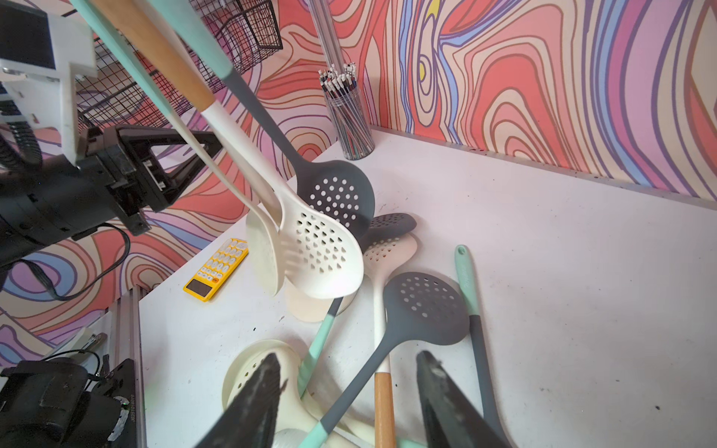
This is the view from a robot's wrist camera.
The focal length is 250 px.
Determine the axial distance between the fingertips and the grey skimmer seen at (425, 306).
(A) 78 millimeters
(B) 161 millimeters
(B)
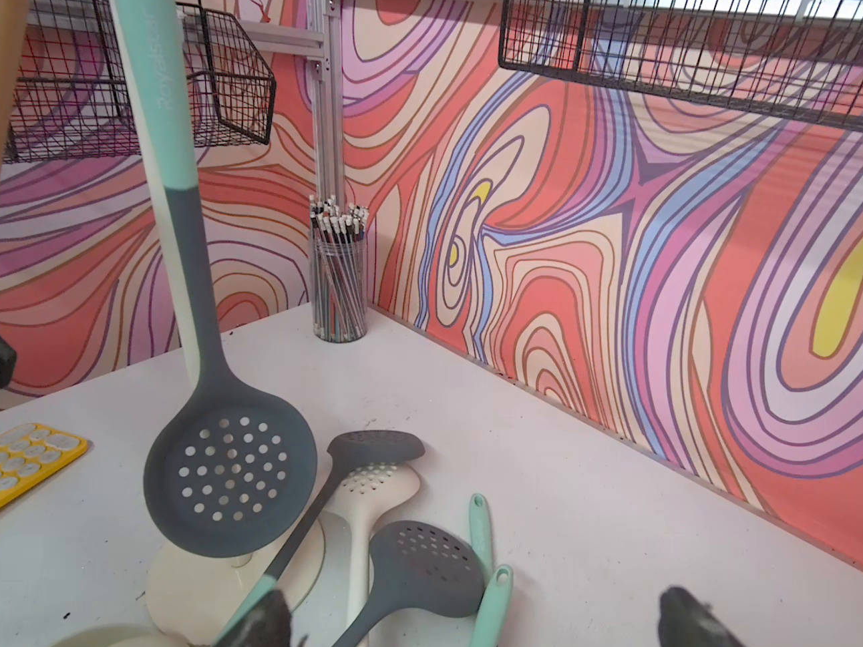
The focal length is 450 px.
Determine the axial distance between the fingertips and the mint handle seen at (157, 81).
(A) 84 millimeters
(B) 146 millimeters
(B)
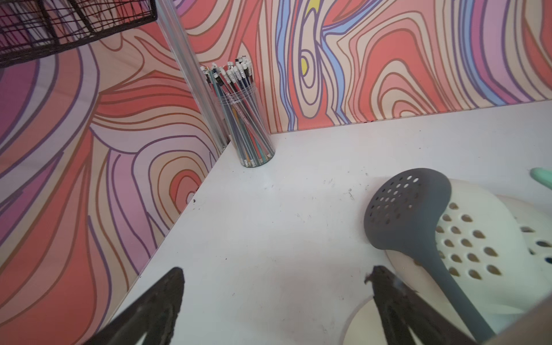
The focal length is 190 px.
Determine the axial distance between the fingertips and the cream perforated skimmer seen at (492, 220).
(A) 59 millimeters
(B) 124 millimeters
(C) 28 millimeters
(A)
